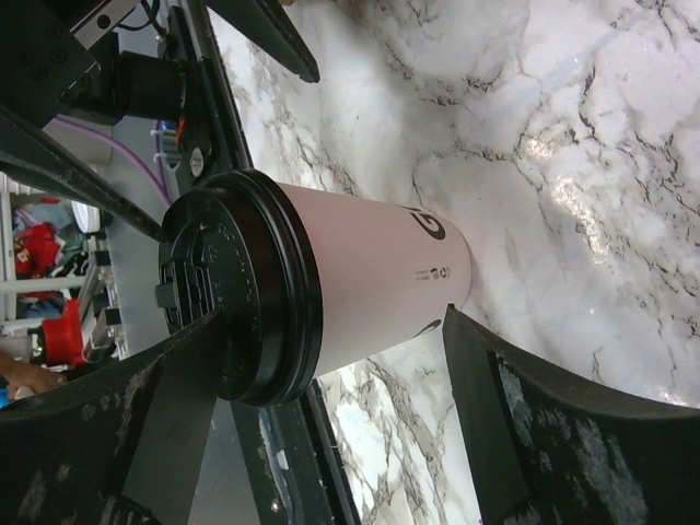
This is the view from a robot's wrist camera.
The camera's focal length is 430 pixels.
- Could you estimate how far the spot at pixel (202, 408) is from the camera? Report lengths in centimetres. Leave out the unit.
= 12.3
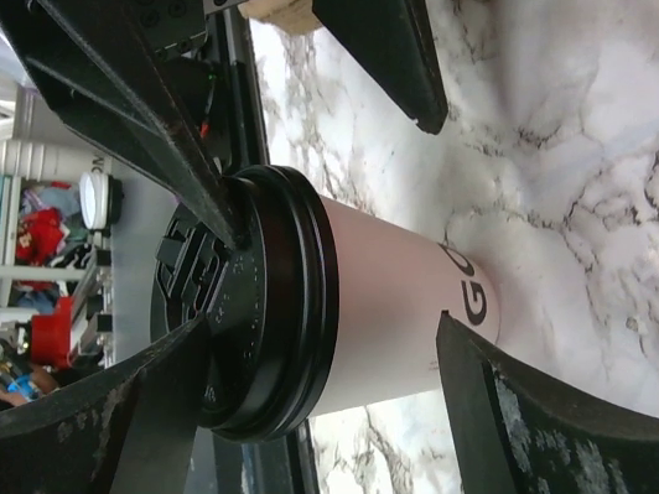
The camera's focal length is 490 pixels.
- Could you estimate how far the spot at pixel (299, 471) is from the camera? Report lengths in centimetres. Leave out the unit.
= 33.7
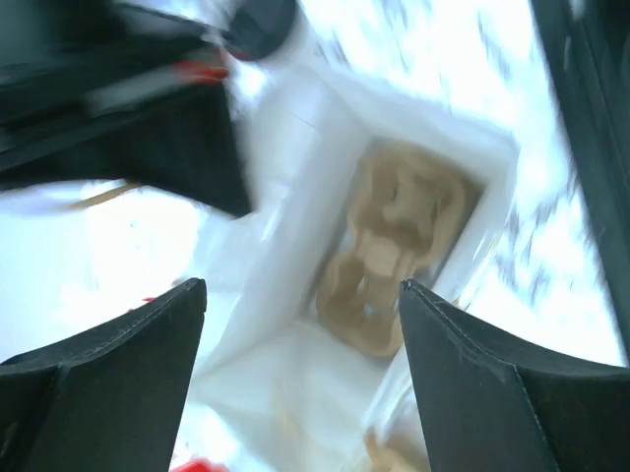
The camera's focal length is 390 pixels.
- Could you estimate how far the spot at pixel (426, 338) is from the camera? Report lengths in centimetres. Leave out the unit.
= 11.6
